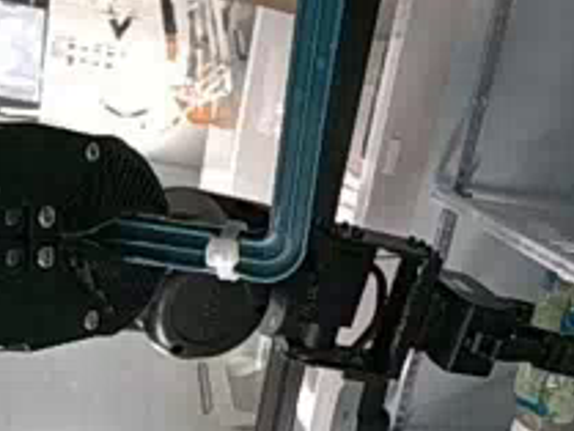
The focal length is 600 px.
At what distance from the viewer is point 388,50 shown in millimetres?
567

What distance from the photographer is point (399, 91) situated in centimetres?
56.1

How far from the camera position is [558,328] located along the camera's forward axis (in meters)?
0.48

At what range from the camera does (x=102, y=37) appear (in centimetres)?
64.5

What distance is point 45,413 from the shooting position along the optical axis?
73.1 cm

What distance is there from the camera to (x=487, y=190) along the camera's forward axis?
60.5cm

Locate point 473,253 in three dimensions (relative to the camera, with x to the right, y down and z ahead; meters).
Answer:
(0.199, 0.041, 0.614)

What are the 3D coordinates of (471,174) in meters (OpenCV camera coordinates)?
(0.189, -0.042, 0.597)

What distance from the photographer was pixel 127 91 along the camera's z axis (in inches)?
25.95

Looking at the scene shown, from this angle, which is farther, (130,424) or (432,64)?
(130,424)

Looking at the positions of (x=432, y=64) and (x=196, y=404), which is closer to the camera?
(x=432, y=64)

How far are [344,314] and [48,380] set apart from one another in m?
0.46

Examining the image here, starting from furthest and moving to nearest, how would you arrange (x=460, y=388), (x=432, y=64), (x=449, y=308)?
(x=460, y=388)
(x=432, y=64)
(x=449, y=308)

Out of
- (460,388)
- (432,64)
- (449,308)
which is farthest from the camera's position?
(460,388)

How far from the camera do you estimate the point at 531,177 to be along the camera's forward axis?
61.1cm

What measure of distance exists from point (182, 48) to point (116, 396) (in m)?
0.41

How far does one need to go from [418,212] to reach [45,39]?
0.42 m

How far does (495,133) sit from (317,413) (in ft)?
1.15

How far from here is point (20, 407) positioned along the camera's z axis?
0.73m

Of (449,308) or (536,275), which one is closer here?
(449,308)

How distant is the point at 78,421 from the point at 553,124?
0.64m

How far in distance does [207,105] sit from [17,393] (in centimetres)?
40.4

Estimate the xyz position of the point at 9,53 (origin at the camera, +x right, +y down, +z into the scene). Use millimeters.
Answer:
(-285, -168, 656)
